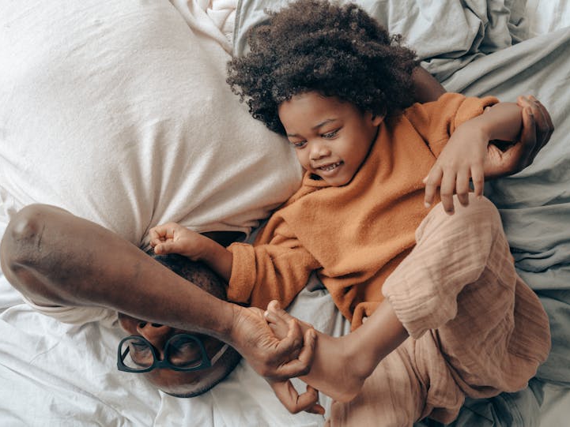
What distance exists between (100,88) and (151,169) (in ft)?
0.55

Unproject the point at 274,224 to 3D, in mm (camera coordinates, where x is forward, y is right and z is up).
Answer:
(1088, -21, -23)

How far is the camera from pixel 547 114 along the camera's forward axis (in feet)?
2.95

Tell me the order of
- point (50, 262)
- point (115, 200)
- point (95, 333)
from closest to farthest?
1. point (50, 262)
2. point (115, 200)
3. point (95, 333)

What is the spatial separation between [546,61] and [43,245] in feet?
3.49

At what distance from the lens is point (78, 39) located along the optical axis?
3.08 feet

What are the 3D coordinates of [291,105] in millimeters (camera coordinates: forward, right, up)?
(985, 12, 204)

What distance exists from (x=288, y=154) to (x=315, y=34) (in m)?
0.24

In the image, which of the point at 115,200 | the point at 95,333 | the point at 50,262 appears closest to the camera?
the point at 50,262

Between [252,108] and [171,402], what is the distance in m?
0.60

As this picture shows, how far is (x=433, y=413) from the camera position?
3.23ft

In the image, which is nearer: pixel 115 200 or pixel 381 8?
pixel 115 200

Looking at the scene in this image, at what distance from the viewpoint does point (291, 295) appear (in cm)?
103

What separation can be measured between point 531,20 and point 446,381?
970mm

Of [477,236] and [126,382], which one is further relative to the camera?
[126,382]

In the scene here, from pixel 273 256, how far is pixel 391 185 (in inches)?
10.6

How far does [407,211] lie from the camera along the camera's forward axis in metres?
1.02

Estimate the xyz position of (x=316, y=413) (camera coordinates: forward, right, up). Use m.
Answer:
(0.88, 0.05, -0.34)

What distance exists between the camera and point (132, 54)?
3.14 ft

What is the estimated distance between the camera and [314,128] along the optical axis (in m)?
0.98

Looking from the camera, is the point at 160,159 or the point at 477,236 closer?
the point at 477,236

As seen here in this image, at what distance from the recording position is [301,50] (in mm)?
987

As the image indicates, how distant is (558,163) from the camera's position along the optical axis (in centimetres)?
105
